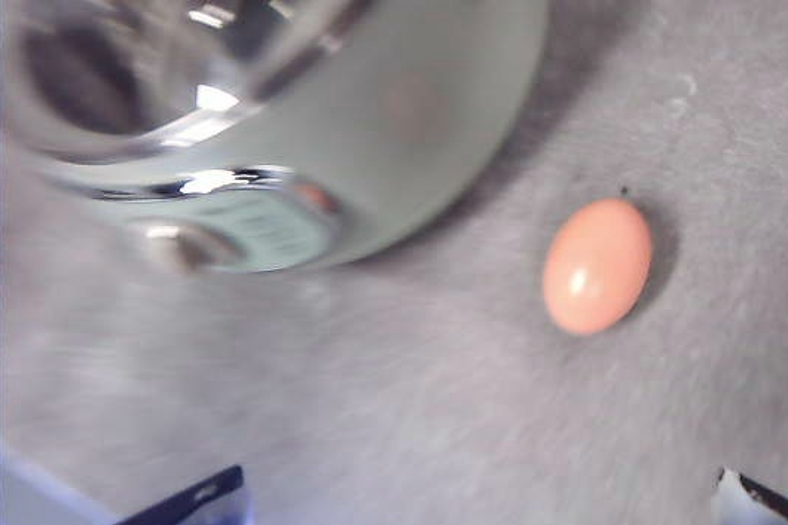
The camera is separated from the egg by eleven inches.
